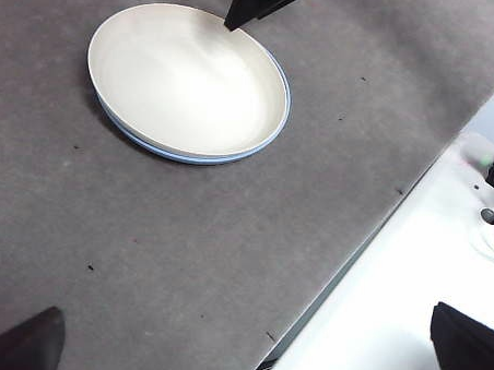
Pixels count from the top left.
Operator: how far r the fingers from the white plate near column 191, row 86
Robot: 0.44 metres
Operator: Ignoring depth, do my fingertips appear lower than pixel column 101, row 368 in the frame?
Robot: no
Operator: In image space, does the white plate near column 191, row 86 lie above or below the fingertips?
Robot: above
